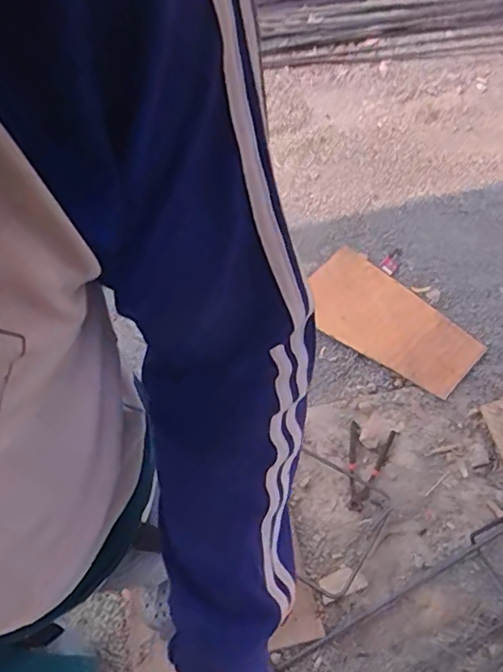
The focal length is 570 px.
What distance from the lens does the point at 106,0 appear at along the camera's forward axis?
15.6 centimetres

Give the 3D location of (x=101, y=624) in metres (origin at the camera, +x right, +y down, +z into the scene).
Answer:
(-0.314, 0.608, 1.149)

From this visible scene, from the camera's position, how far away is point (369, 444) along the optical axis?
1.356 m

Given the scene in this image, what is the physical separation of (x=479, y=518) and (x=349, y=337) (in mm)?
606

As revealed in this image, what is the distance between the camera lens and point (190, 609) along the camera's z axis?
33.5cm

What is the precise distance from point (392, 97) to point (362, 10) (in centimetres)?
57.8

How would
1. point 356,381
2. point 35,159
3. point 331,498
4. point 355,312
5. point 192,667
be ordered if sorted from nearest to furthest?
point 35,159, point 192,667, point 331,498, point 356,381, point 355,312

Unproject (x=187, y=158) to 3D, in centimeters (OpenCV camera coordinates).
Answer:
(-2.1, -6.0, 20.9)

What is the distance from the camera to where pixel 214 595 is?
1.102 ft

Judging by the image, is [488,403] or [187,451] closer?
[187,451]

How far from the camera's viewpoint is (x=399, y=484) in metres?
1.295

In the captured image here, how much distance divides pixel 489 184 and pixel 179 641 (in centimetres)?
179.0

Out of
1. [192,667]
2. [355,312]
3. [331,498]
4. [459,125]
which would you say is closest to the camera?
[192,667]

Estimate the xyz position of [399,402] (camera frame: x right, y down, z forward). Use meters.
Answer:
(0.379, 0.174, 1.407)

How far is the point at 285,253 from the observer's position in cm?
28.2

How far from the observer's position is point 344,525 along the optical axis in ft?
4.124

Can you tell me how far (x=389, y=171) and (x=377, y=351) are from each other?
581mm

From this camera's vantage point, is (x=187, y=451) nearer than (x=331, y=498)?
Yes

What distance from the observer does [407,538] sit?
1224 millimetres

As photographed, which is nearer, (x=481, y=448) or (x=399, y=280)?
(x=481, y=448)

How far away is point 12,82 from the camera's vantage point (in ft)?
0.503

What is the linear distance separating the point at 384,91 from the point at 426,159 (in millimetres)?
256

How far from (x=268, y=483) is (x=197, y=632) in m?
0.100
